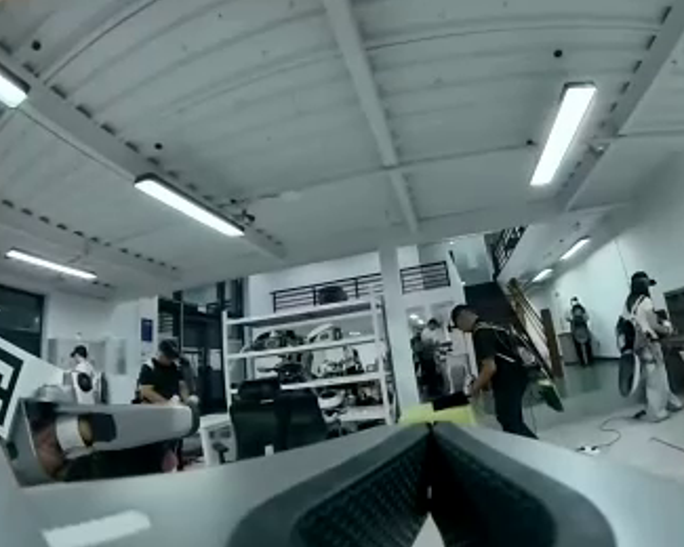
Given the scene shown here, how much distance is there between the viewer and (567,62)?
169.9cm

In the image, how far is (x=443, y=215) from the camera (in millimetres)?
4266

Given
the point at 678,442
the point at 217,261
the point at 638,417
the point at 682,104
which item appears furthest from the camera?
the point at 217,261

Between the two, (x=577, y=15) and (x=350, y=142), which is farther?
(x=350, y=142)

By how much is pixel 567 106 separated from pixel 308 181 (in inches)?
97.65

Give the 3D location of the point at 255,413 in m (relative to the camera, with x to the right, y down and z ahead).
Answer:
(-0.735, 1.118, 2.569)

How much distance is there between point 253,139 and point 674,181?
4829 millimetres

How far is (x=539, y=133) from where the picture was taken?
2.509 metres

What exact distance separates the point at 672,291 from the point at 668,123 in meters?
2.278

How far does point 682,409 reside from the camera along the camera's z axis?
2.012m

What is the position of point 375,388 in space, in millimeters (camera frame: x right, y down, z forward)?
(444, 1690, 4595)

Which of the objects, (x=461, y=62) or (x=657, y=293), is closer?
(x=461, y=62)

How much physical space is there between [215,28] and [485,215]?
12.355 feet

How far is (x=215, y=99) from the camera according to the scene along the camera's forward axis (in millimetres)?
2221

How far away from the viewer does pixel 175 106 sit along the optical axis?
2.235m

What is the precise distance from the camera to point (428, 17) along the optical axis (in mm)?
1588

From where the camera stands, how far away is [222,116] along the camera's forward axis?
2392mm

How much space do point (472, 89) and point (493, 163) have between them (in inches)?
44.83

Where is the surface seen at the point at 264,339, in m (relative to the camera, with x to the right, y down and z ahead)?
(-1.055, 0.875, 4.383)

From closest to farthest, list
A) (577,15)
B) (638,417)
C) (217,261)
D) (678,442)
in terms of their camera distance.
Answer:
(577,15) → (678,442) → (638,417) → (217,261)

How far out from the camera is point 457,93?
2.165m

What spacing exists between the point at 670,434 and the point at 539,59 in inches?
136.23

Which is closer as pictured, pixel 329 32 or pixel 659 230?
pixel 329 32
